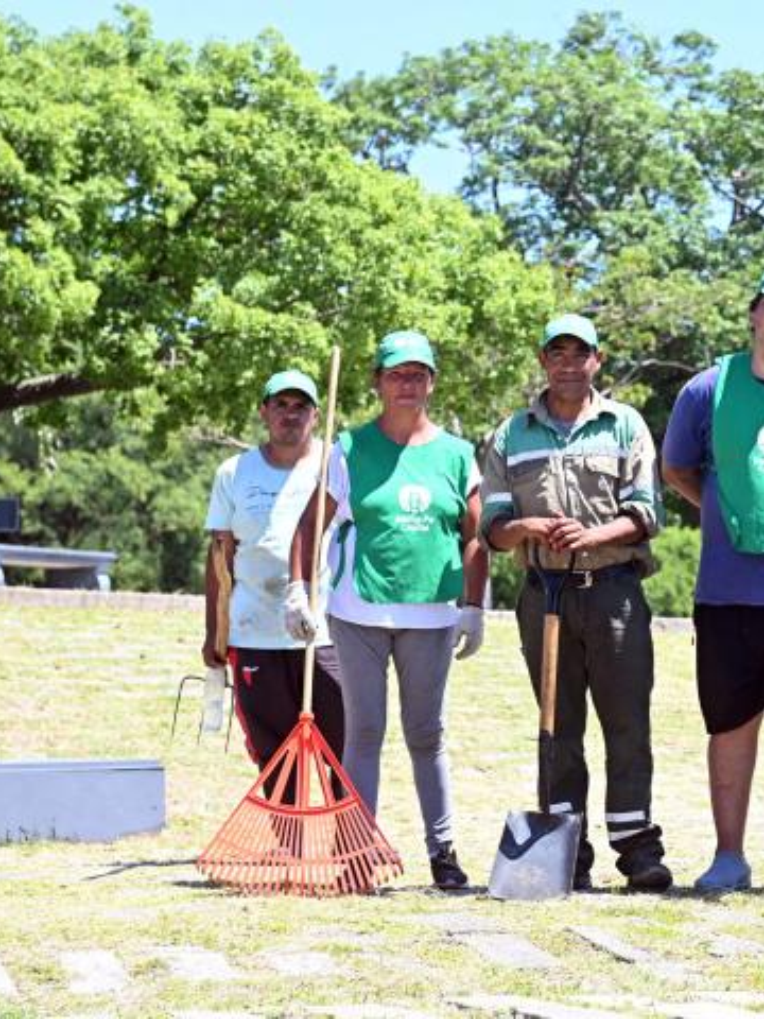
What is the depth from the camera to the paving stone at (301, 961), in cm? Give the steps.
Edge pixels: (266, 962), (336, 962)
True size across the line of sight ~ 17.6 cm
Apparent size = 336 - 266 = 70 px
Focal length ~ 2500 px
Distance from the camera = focal length * true size / apparent size = 2500 * 17.6 / 70 = 628.6 cm
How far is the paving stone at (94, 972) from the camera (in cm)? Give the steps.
Edge pixels: (65, 975), (127, 972)
True size across the line of sight ~ 15.0 cm
Apparent size = sqrt((127 - 65)**2 + (975 - 972)**2) = 62 px
Distance from the camera = focal length * true size / apparent size = 2500 * 15.0 / 62 = 604.8 cm
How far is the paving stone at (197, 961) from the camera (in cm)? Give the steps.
Edge pixels: (161, 962), (232, 964)
True size across the line of sight ~ 17.5 cm
Apparent size = sqrt((232 - 161)**2 + (964 - 962)**2) = 71 px
Distance from the camera = focal length * true size / apparent size = 2500 * 17.5 / 71 = 616.2 cm
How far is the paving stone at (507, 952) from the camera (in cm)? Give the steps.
Edge pixels: (456, 939), (558, 960)
True size across the line of sight ~ 27.1 cm
Apparent size = sqrt((558 - 456)**2 + (960 - 939)**2) = 104 px
Distance from the camera = focal length * true size / apparent size = 2500 * 27.1 / 104 = 651.4 cm
